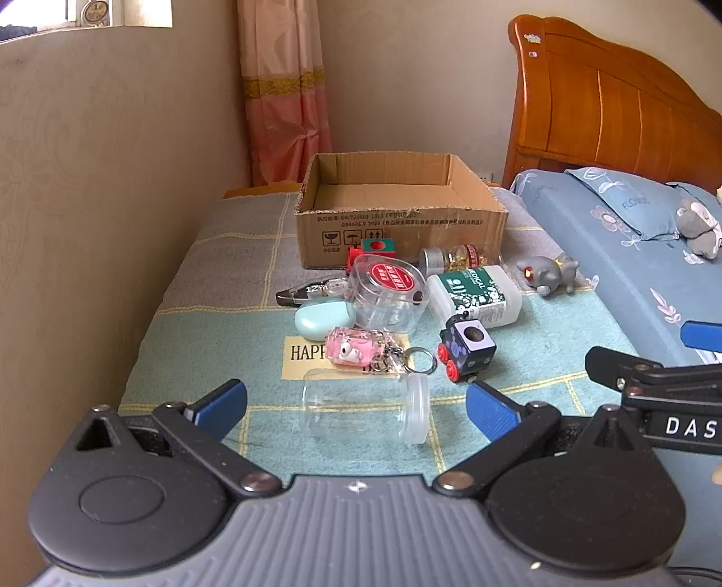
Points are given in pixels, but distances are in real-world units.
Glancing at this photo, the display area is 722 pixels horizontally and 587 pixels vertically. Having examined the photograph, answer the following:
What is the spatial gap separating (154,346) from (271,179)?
709mm

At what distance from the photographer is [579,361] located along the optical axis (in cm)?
28.5

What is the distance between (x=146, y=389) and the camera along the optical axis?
264mm

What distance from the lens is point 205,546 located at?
4.0 centimetres

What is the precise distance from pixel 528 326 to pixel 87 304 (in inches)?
18.80

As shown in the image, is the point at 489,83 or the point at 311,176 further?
the point at 489,83

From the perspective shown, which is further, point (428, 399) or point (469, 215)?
point (469, 215)

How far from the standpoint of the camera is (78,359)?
0.838ft

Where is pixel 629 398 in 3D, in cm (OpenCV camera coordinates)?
(9.5, 3.3, 8.5)

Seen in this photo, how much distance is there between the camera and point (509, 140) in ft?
3.419

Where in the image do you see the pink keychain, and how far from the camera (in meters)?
[357,351], 0.279 meters

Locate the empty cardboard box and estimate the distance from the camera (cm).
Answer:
(397, 213), 34.9 cm

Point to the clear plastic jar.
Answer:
[366, 412]

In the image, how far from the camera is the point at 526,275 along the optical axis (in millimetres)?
353

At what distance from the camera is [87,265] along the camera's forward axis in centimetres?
27.7

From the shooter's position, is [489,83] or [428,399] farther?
[489,83]

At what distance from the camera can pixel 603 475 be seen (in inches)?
1.99

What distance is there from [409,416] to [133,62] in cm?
53.3

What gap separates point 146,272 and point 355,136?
95.3 cm

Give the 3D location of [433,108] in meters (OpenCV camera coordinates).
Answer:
(0.274, -0.708, 1.052)

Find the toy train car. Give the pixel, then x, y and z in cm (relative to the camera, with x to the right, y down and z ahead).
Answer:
[464, 349], at (8.1, 3.5, 24.7)
